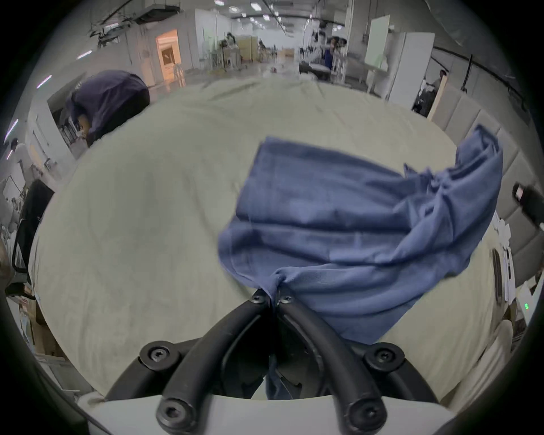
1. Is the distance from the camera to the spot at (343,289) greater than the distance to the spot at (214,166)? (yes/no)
no
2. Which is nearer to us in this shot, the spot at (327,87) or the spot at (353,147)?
The spot at (353,147) is nearer.
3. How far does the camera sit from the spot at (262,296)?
It's 9.3 cm away.
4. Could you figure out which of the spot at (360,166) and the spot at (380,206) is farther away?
Looks like the spot at (360,166).
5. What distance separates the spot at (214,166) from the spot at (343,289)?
They're about 22.4 cm apart.
